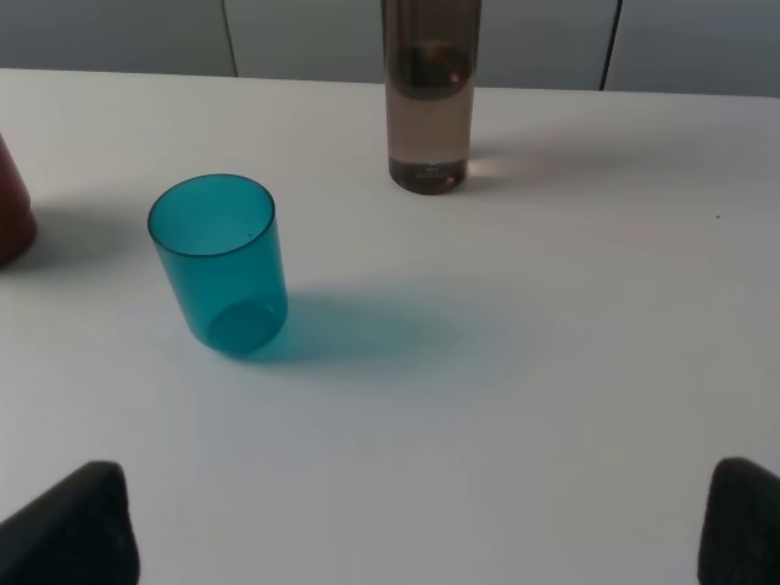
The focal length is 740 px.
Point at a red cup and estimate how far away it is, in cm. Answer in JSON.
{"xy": [11, 202], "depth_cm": 50.4}
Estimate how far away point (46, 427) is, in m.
0.429
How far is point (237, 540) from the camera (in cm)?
38.6
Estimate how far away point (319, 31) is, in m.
0.805
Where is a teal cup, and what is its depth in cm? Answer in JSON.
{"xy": [223, 262], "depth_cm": 39.6}
